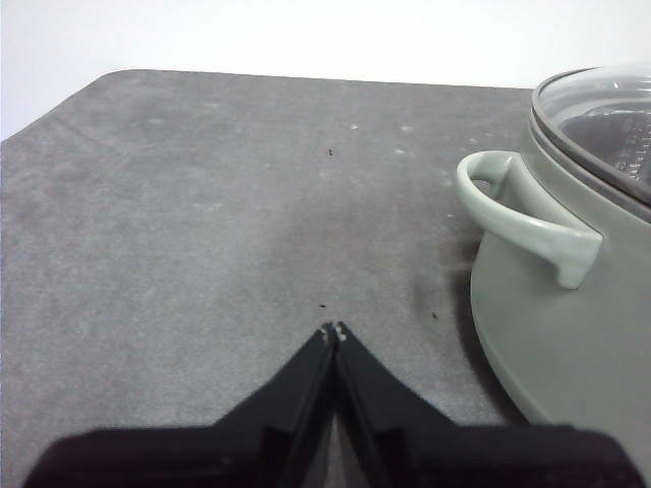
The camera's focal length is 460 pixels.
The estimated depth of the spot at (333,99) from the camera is 0.660 meters.
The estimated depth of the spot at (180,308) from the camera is 0.297 meters.
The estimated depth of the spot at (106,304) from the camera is 0.296 meters.
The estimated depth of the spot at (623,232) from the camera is 0.154 meters.
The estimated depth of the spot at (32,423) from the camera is 0.227 meters.
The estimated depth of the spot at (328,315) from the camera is 0.300 meters.
